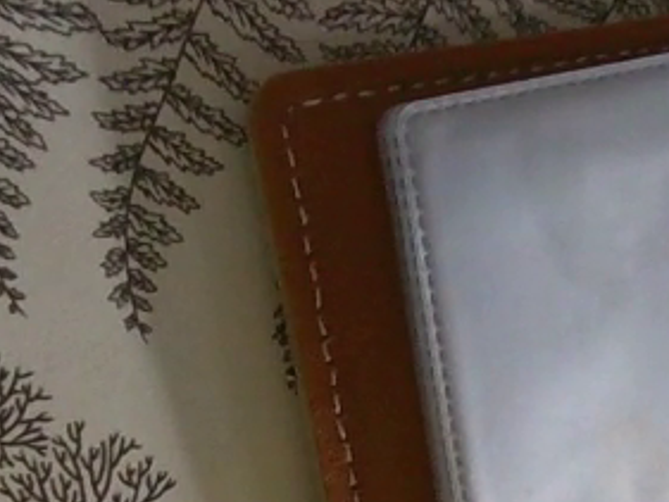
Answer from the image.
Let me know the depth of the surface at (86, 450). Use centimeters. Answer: Around 9.7 centimeters
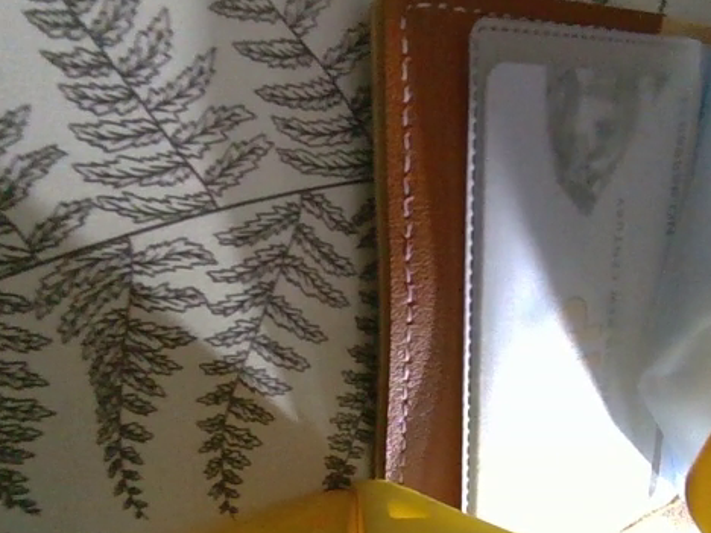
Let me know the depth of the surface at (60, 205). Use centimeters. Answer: Around 6.5 centimeters
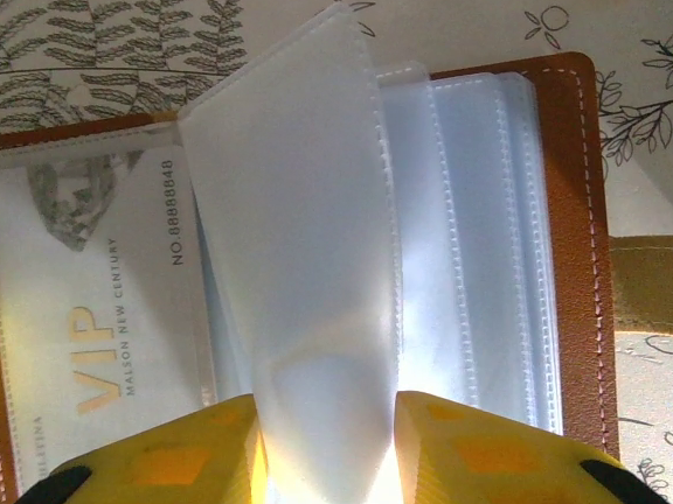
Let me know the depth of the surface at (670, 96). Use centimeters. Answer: Around 10.1 centimeters
